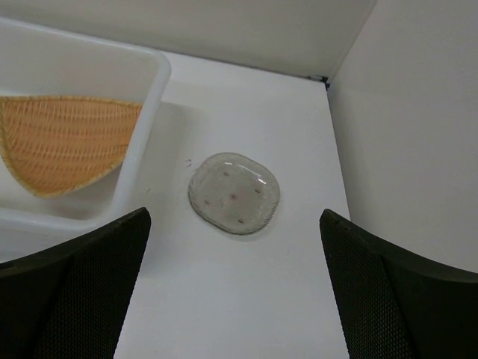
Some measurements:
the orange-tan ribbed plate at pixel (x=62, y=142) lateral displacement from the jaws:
left by 0.285 metres
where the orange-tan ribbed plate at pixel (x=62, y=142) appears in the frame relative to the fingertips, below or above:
above
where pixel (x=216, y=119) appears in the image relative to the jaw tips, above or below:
above
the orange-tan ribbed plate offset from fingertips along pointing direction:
0.253 metres
